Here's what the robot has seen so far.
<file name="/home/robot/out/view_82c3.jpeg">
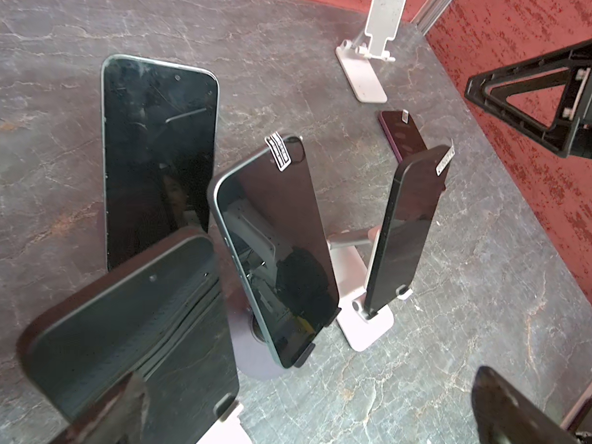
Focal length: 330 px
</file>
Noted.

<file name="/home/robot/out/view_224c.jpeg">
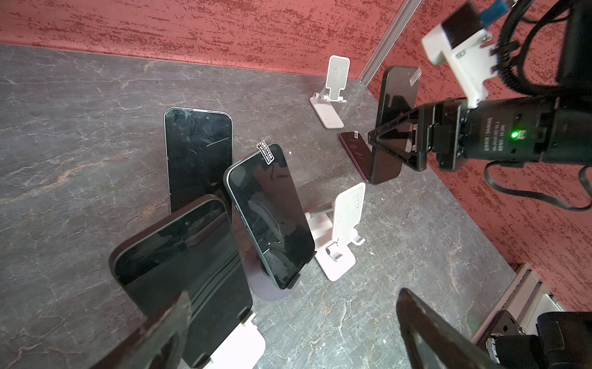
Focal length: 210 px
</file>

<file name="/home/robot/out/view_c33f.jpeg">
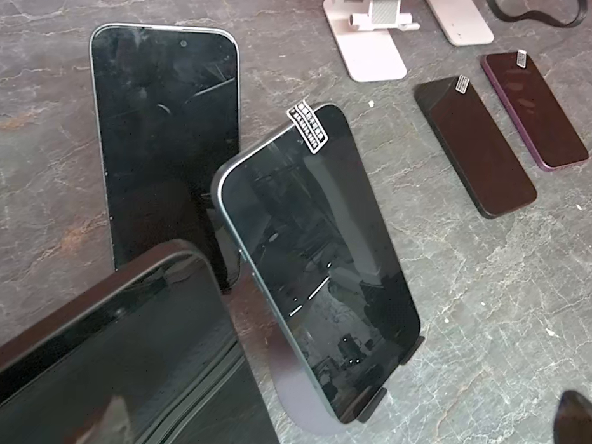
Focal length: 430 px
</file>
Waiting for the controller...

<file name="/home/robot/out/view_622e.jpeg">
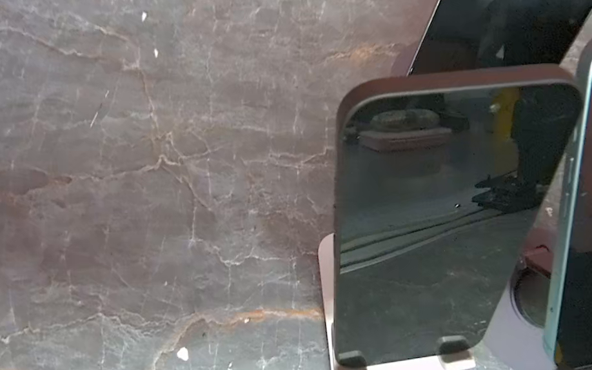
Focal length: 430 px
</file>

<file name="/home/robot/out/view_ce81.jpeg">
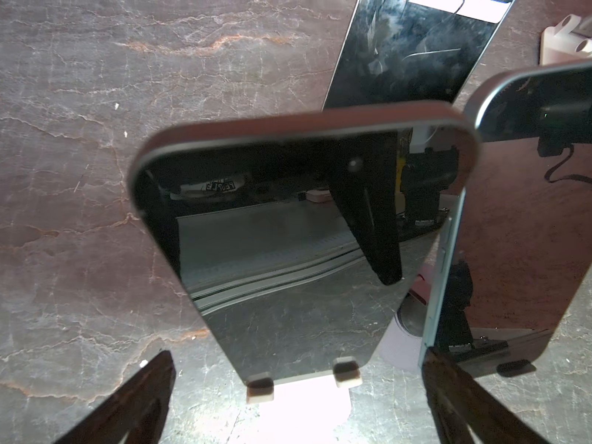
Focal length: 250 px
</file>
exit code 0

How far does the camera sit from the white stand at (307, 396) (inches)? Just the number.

7.4

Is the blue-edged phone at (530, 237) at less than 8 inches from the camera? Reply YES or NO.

YES

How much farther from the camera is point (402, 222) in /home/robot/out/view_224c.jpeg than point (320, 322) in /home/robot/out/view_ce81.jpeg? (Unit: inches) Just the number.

14.3

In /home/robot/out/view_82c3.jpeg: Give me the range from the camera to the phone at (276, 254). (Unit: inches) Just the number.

8.3

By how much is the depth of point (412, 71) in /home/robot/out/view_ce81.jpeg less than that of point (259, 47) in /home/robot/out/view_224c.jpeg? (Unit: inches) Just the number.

16.8

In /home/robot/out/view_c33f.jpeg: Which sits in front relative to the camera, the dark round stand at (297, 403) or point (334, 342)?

point (334, 342)

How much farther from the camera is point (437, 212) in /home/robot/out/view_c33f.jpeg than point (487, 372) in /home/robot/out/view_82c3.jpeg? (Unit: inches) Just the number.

11.1

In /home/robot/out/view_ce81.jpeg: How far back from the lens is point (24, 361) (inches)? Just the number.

7.3

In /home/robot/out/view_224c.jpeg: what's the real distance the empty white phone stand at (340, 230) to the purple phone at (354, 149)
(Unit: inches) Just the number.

11.2

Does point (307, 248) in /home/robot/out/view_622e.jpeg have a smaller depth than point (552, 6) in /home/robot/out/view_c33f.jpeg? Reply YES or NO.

YES

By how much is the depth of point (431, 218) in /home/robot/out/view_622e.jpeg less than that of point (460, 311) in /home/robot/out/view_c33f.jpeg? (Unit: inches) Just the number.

7.7

